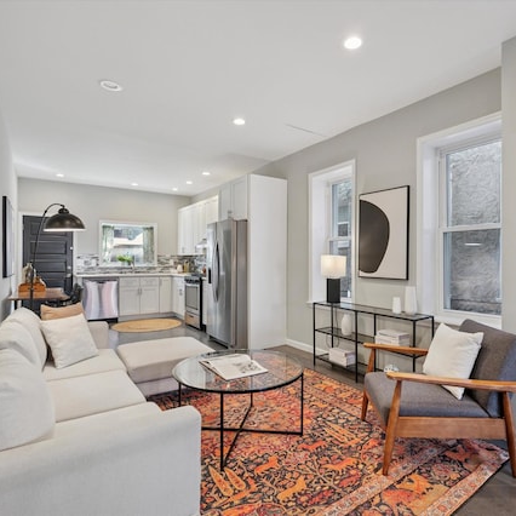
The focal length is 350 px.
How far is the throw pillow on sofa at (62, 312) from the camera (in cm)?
310.7
